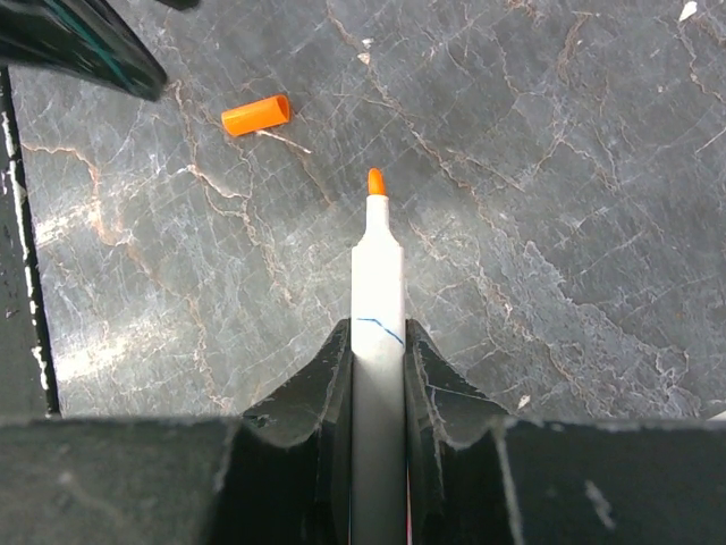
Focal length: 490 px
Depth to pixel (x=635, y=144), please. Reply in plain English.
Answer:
Looks like 177 millimeters.
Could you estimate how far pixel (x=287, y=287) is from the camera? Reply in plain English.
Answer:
221 millimeters, roughly.
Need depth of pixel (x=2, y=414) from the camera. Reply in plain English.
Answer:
Estimated at 271 millimeters.
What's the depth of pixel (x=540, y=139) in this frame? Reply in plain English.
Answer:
190 millimeters or so.
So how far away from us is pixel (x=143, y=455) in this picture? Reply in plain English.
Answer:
About 33 millimeters from the camera.
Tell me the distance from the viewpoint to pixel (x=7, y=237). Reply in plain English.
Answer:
Around 287 millimeters.
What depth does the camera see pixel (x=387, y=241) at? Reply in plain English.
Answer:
Its depth is about 119 millimeters.
